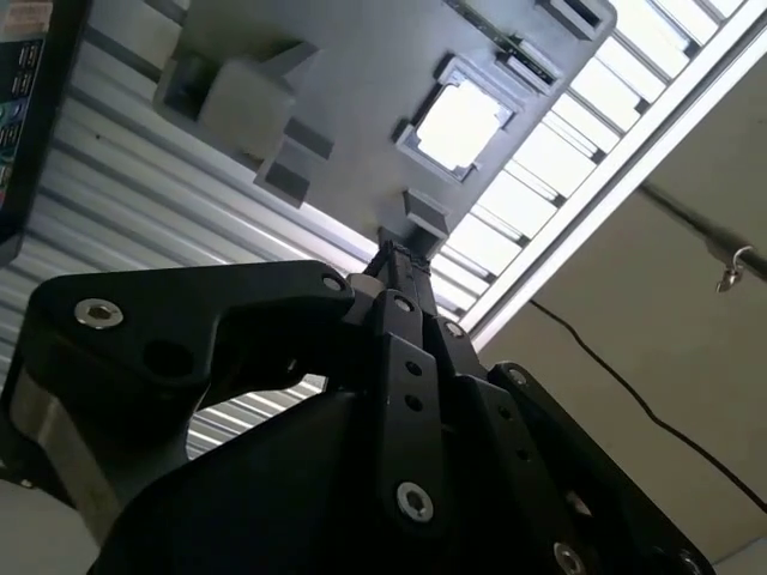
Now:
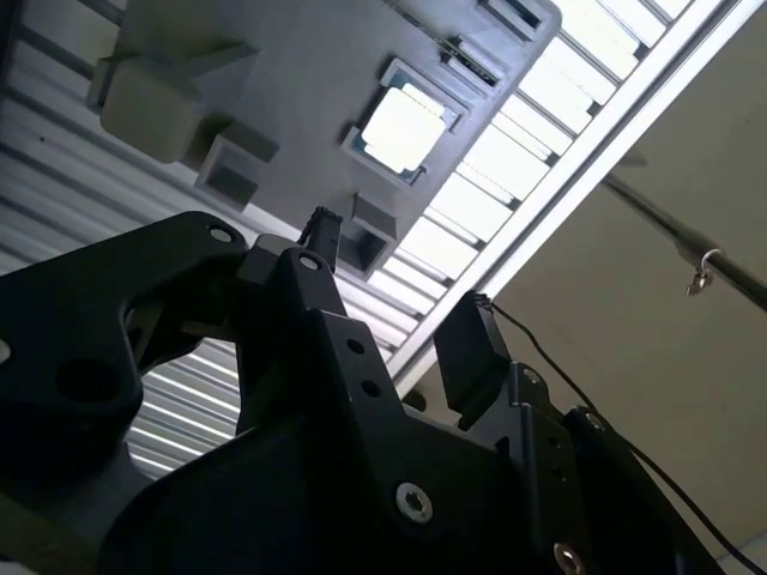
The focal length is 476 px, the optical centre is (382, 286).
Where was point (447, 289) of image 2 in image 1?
[489, 285]
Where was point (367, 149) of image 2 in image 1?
[420, 146]
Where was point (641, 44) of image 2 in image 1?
[692, 43]
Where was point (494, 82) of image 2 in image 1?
[552, 79]
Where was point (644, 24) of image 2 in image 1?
[697, 22]
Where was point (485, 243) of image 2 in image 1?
[529, 240]
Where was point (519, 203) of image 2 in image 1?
[564, 200]
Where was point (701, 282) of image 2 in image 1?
[731, 278]
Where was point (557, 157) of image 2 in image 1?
[604, 154]
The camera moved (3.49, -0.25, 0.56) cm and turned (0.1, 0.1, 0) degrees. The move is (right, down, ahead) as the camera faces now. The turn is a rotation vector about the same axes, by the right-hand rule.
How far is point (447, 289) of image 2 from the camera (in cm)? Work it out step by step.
In image 1: (489, 285)
Lens distortion: small
Without the rotation = (489, 285) rotated by (-0.1, -0.1, 0) degrees = (488, 286)
Shift in x = 488 - 447 = 41 px
Pixels from centre = 488 - 382 = 106 px
Depth = (focal length * move right - pixels from centre * move ahead) / shift = (476 * 3.49 - 106 * 0.56) / 41 = (1661.24 - 59.36) / 41 = 1601.88 / 41 = 39.1 cm
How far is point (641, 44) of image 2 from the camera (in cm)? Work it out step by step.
In image 1: (692, 43)
Lens distortion: small
Without the rotation = (692, 43) rotated by (-0.1, -0.1, 0) degrees = (691, 44)
Shift in x = 691 - 641 = 50 px
Pixels from centre = 691 - 382 = 309 px
Depth = (focal length * move right - pixels from centre * move ahead) / shift = (476 * 3.49 - 309 * 0.56) / 50 = (1661.24 - 173.04) / 50 = 1488.2 / 50 = 29.8 cm
